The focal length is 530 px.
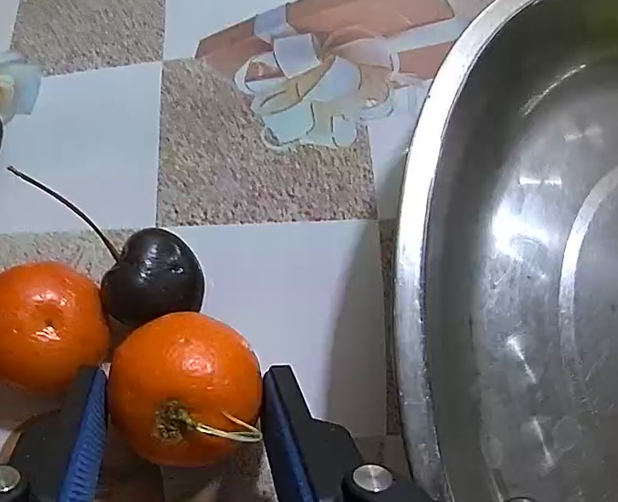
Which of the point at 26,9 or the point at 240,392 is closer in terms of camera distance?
the point at 240,392

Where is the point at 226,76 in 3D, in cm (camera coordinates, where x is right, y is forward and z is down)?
(-2.6, 16.8, -5.9)

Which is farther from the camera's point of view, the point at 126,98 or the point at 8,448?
the point at 126,98

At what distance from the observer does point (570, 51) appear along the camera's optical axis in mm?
159

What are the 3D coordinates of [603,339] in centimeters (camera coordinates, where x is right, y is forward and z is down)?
(9.6, 14.7, 2.7)

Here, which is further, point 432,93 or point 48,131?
point 48,131

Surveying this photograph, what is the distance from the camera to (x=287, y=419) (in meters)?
0.10

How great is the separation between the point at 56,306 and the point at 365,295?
0.277 ft

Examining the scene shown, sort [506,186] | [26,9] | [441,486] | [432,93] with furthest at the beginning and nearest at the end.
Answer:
[26,9], [506,186], [432,93], [441,486]

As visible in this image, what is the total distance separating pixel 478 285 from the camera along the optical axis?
0.482ft

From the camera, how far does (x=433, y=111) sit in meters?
0.13

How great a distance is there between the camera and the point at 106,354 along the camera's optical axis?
13.3cm

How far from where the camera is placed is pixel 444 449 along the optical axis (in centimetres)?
11.1

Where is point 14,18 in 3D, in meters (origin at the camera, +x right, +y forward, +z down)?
(-0.118, 0.177, -0.099)

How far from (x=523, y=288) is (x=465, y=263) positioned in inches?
0.90

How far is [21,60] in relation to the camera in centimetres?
17.2

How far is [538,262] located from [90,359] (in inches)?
5.25

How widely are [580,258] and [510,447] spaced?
6.2cm

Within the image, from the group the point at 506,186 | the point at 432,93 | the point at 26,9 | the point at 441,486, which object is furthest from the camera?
the point at 26,9

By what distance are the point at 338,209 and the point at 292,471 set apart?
0.09 m

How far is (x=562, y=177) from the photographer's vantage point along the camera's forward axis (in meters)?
0.16

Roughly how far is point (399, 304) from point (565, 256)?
0.07 meters

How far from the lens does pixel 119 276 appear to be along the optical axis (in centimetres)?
12.9
